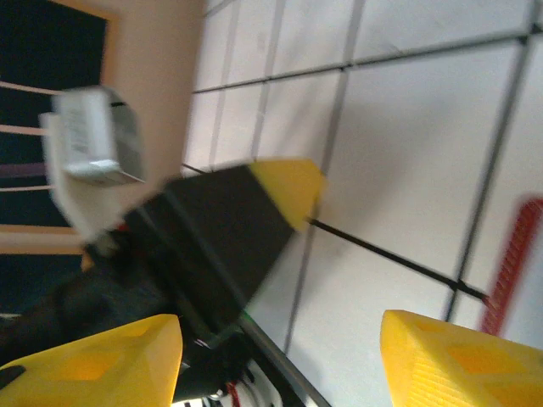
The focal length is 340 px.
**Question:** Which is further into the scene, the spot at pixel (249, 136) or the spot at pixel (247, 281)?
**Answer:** the spot at pixel (249, 136)

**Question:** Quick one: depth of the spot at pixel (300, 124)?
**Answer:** approximately 24.3 cm

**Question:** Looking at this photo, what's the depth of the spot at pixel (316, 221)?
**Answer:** approximately 22.0 cm

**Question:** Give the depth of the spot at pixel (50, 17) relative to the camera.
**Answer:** approximately 43.4 cm

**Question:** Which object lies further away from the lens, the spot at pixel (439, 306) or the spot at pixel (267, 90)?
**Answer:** the spot at pixel (267, 90)

